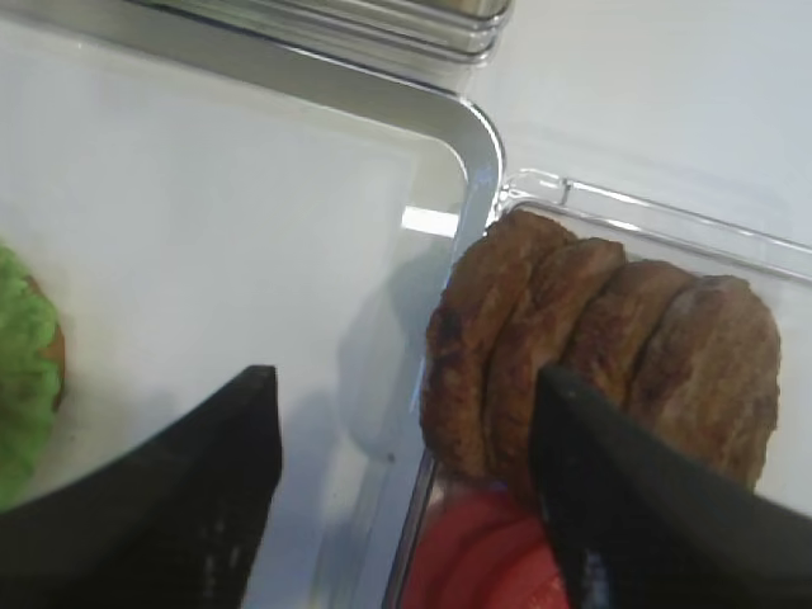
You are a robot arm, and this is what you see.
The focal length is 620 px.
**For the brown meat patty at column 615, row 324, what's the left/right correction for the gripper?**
right by 0.061 meters

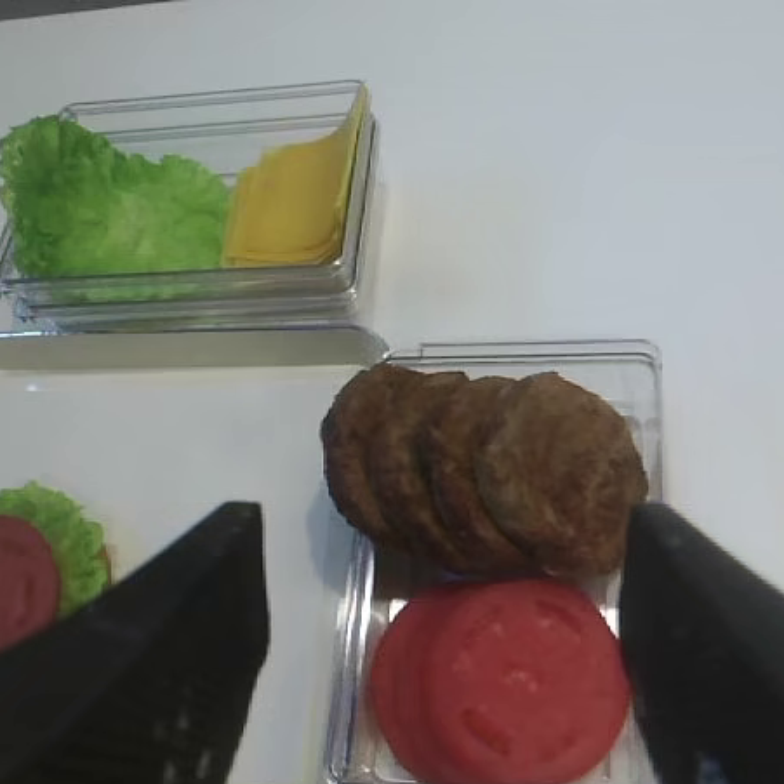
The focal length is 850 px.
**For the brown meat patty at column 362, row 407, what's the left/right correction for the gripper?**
left by 0.035 meters

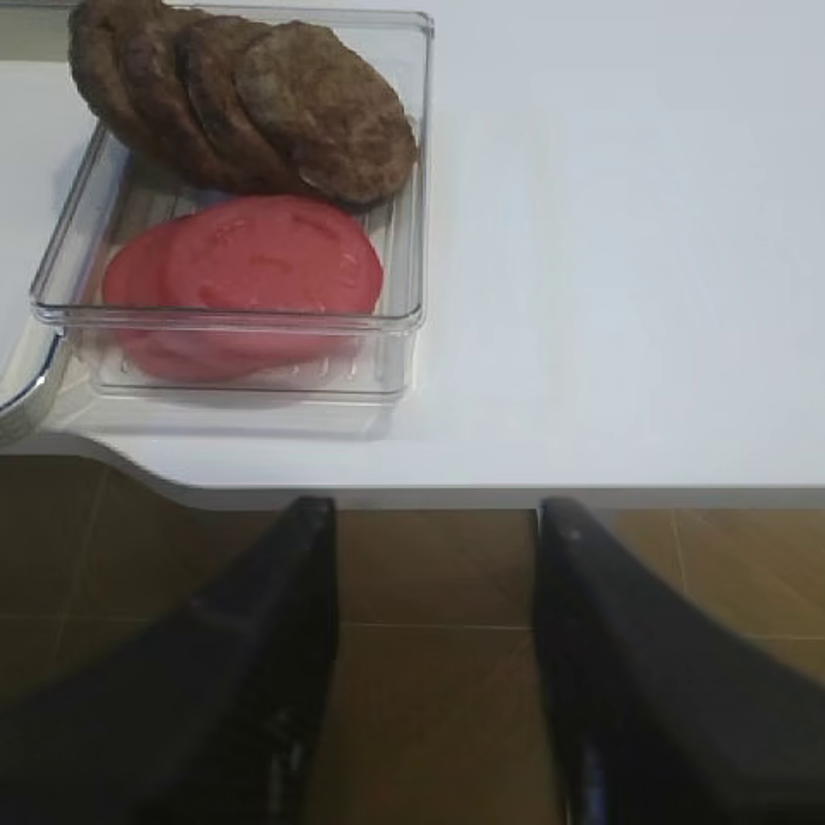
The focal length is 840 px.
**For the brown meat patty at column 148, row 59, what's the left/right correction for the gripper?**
left by 0.113 meters

